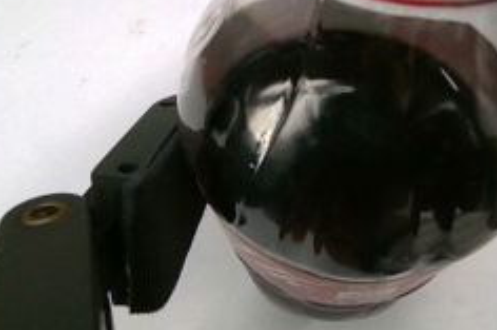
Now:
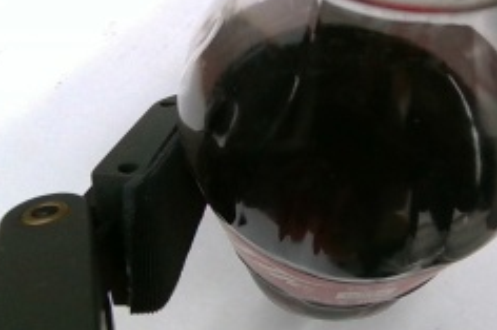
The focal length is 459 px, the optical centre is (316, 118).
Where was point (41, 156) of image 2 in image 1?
[60, 155]
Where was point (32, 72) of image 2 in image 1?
[56, 67]
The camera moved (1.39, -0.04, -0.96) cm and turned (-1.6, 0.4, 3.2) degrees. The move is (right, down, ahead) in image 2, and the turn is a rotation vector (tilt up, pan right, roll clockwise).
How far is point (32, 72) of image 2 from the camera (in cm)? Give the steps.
Match in image 1: (56, 67)
Lens distortion: small
Corrected for the turn = (56, 67) rotated by (1.6, -0.4, -3.2) degrees = (48, 69)
Parallax in x = 48 - 32 = 16 px
Pixels from centre = 48 - 316 = -268 px
Depth = (focal length * move right - pixels from centre * move ahead) / parallax = (459 * 1.39 - (-268) * (-0.96)) / 16 = (638.01 - 257.28) / 16 = 380.73 / 16 = 23.8 cm
